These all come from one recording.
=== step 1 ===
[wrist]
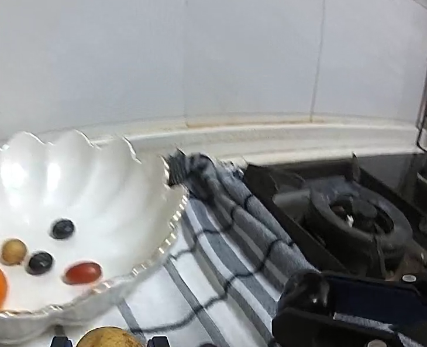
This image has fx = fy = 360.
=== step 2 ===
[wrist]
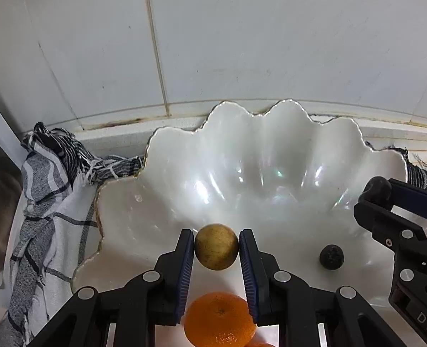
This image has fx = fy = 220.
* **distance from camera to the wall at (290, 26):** 14.3 cm
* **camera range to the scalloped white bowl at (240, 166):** 19.3 cm
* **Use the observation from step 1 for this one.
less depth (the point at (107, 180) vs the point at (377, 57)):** the point at (107, 180)
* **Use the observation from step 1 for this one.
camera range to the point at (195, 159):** 41.0 cm
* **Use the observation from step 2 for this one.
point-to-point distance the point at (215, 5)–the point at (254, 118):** 10.4 cm
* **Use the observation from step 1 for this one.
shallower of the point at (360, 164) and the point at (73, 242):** the point at (73, 242)
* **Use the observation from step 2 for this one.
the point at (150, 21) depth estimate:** 13.5 cm
